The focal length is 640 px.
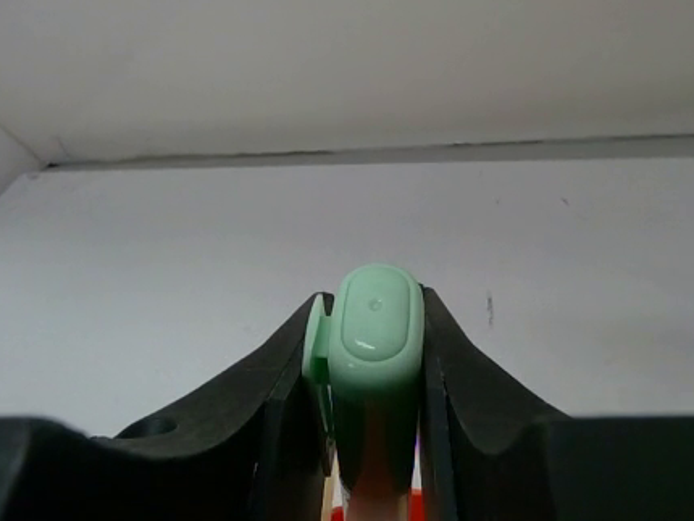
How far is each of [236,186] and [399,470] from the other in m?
0.51

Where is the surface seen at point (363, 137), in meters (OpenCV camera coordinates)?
(0.015, -0.104, 0.538)

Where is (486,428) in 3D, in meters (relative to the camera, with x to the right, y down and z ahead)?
(0.016, 0.019, 0.072)

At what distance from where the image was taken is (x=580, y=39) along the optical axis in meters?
0.35

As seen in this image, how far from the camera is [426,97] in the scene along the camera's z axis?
1.510ft

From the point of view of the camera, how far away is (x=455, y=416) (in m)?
0.08

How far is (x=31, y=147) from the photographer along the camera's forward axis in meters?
0.97

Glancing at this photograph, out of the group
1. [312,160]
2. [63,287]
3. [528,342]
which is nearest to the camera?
[528,342]

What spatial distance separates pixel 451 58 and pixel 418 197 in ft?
0.33

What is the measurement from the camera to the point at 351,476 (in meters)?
0.13

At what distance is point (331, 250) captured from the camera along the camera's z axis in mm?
467

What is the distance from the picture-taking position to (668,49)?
331 millimetres

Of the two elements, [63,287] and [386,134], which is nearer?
[386,134]

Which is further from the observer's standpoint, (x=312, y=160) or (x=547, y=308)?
(x=312, y=160)

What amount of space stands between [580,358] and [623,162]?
0.14 metres

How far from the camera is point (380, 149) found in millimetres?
535

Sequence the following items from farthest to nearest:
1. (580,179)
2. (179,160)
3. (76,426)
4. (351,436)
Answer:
(179,160)
(76,426)
(580,179)
(351,436)

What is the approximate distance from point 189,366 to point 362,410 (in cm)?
37.6

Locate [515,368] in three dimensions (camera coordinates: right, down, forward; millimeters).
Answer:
(87, 55, 325)

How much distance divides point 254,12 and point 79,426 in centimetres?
33.1

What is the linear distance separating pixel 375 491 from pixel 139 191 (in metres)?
0.64

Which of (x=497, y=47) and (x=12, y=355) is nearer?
(x=497, y=47)

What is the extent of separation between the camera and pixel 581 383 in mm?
301
